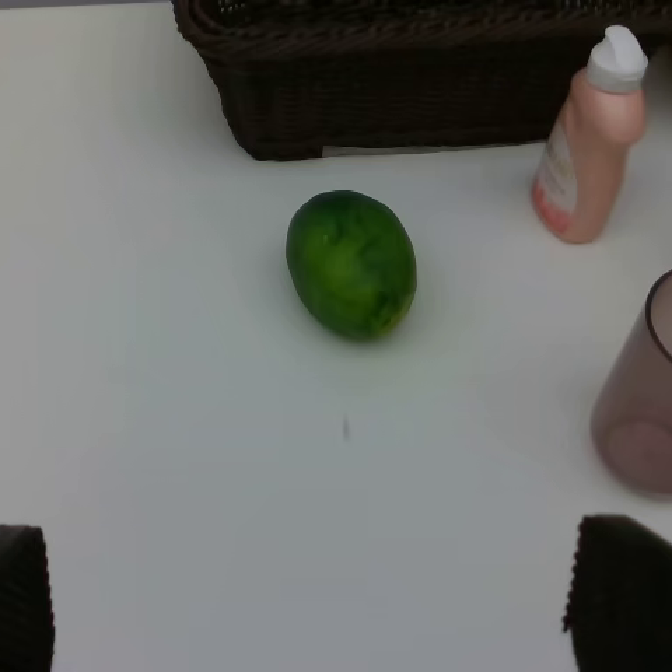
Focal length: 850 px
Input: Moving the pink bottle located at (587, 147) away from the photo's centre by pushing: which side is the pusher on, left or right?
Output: left
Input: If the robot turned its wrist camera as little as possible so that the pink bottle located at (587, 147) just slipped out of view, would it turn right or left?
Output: left
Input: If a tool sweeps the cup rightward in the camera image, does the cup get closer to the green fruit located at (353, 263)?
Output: no
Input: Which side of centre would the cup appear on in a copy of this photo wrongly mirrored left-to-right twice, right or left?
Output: right
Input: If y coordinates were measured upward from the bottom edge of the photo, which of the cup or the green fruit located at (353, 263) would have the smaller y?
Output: the cup
